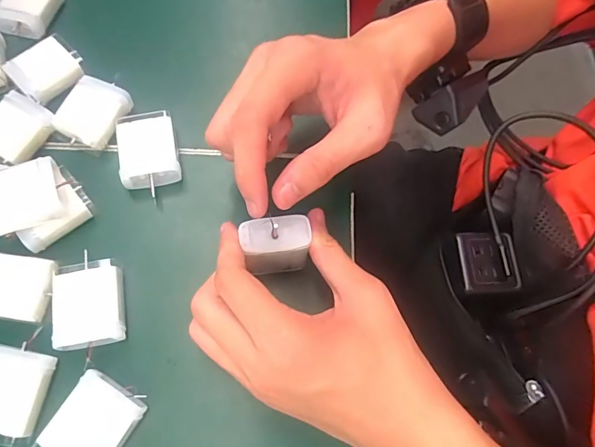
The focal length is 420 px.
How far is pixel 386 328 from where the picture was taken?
21.8 centimetres

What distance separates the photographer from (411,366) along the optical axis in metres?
0.208

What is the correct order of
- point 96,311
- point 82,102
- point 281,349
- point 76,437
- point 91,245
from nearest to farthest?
point 281,349, point 76,437, point 96,311, point 91,245, point 82,102

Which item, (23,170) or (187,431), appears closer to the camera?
(187,431)

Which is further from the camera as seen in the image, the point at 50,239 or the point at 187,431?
the point at 50,239

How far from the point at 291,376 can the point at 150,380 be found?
0.105 meters

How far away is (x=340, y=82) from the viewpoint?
229 millimetres

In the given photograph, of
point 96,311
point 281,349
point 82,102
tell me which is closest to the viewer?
point 281,349

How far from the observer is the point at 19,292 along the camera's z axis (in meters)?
0.246

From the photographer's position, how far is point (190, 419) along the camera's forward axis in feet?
0.781

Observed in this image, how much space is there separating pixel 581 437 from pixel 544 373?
0.171 feet

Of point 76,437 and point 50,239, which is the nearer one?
point 76,437

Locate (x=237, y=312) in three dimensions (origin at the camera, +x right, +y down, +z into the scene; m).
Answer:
(-0.030, 0.044, 0.202)

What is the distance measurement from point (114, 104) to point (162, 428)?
22.4 cm

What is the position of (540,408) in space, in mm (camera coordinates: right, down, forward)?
(187, 145, 336)

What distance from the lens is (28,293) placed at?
246mm

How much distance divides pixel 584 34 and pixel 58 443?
504 millimetres

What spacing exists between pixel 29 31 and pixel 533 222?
0.441 meters

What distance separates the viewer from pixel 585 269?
333 mm

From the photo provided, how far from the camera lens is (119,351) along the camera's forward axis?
24.7 centimetres

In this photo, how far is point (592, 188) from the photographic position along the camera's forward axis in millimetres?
363

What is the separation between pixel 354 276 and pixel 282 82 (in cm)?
11.0

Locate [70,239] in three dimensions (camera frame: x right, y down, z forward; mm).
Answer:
(-156, 11, 271)
